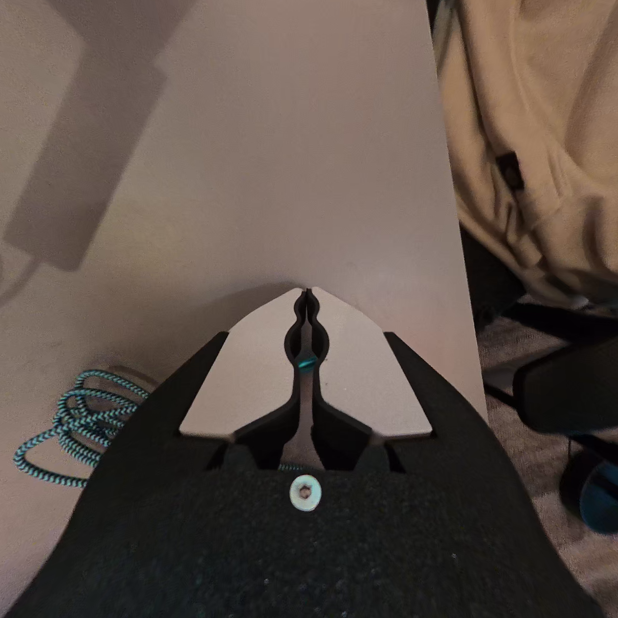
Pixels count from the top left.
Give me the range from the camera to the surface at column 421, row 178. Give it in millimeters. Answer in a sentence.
The distance between the lens and the surface at column 421, row 178 is 155 mm.
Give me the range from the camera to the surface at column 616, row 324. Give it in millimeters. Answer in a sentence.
The distance between the lens and the surface at column 616, row 324 is 242 mm.
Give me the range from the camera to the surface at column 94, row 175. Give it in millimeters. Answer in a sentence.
The distance between the lens and the surface at column 94, row 175 is 134 mm.
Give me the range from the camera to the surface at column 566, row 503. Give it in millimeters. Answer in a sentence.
The distance between the lens and the surface at column 566, row 503 is 1102 mm.
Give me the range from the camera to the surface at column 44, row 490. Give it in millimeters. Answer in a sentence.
The distance between the lens and the surface at column 44, row 490 is 151 mm.
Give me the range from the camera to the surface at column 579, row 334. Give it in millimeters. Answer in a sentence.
The distance between the lens and the surface at column 579, row 334 is 324 mm.
